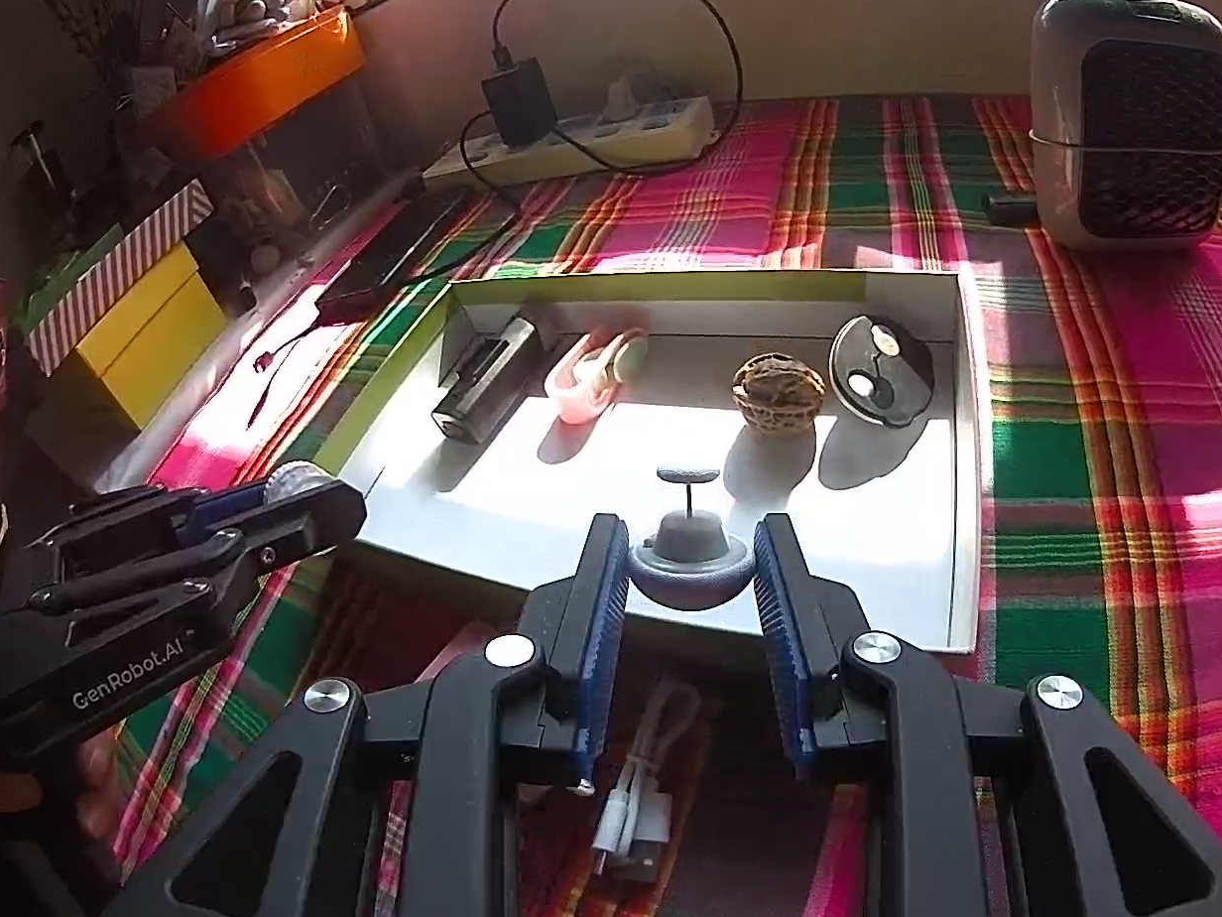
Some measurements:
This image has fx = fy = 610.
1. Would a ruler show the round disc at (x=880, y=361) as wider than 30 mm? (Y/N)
Y
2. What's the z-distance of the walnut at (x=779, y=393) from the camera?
208 mm
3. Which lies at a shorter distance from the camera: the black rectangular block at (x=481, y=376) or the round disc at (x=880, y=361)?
The round disc
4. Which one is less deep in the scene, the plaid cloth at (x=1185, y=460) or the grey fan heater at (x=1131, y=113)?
The plaid cloth
